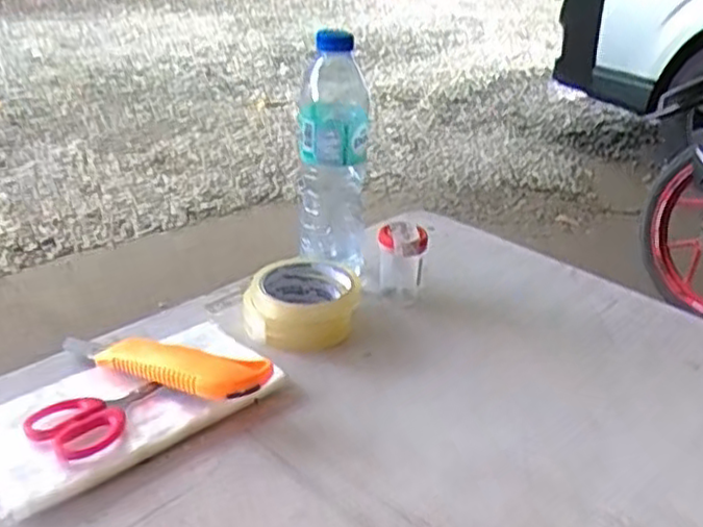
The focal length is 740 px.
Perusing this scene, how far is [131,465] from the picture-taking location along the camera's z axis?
18.55 inches

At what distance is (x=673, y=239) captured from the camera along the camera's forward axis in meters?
2.03

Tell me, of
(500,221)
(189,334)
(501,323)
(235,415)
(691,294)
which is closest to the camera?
(235,415)

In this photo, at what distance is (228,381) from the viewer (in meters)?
0.51

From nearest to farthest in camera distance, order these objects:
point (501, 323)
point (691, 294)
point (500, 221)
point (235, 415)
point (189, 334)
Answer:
point (235, 415), point (189, 334), point (501, 323), point (691, 294), point (500, 221)

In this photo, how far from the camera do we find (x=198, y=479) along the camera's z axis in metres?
0.47

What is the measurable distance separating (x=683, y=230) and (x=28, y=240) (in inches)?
74.05

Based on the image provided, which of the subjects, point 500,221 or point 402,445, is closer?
point 402,445

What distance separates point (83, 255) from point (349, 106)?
5.995ft

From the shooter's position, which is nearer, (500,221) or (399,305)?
(399,305)

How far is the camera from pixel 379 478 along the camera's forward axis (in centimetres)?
49.1

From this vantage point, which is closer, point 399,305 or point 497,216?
point 399,305

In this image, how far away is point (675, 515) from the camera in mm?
474

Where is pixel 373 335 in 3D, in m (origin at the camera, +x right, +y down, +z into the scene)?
(0.019, 0.061, 0.625)

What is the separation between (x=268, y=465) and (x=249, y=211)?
88.19 inches

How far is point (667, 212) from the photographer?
202.4 cm

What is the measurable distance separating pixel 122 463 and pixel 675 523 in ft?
1.16

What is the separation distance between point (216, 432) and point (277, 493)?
0.07 meters

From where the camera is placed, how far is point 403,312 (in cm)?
66.5

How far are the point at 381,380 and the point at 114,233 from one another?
195.3cm

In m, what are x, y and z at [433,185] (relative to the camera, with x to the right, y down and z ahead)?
(0.318, -0.299, 2.852)

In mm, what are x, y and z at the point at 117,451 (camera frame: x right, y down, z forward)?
(-150, 120, 476)

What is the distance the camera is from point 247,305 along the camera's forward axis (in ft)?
2.08
